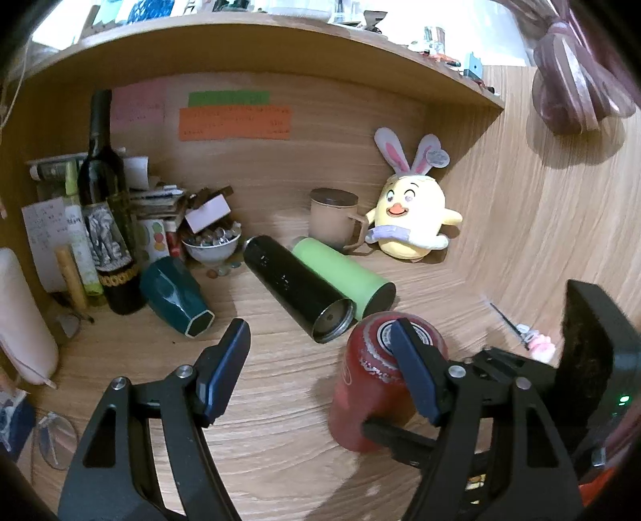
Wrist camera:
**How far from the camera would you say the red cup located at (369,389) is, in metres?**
0.11 metres

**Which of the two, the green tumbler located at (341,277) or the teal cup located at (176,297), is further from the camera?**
the green tumbler

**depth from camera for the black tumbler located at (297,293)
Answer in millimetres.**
282 millimetres

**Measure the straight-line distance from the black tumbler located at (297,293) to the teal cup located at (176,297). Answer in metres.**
0.14 metres

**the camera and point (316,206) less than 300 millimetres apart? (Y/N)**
N

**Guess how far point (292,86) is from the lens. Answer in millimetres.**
371 millimetres

